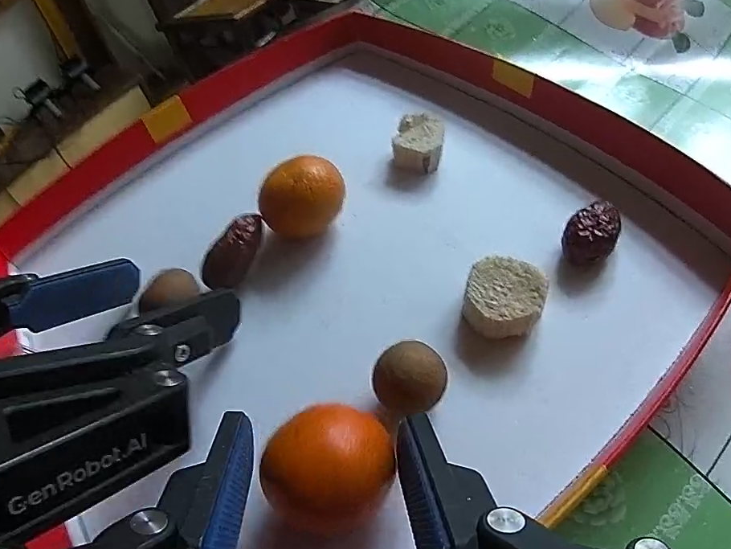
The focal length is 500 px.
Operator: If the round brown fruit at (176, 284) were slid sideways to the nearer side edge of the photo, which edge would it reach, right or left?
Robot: left
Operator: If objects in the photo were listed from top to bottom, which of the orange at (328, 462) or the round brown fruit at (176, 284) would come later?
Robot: the orange
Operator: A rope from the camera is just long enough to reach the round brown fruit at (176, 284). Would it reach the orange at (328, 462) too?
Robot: yes
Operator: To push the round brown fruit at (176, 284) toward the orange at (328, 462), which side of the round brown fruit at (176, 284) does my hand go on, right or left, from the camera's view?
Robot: left
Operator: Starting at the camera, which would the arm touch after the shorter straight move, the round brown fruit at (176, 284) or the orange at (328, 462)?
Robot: the orange
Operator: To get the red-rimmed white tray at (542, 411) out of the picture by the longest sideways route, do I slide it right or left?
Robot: left
